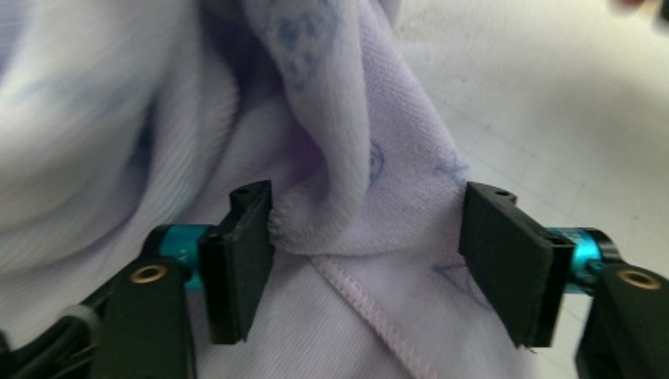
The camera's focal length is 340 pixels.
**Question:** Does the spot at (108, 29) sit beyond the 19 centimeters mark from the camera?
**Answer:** No

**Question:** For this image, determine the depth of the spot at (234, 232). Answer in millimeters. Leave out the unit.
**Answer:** 75

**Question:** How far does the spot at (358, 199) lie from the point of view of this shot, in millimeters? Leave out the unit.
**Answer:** 95

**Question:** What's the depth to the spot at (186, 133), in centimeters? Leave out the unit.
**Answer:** 10.6

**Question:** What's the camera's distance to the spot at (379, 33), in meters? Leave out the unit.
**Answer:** 0.107

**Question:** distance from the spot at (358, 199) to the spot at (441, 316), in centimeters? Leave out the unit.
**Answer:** 4.5

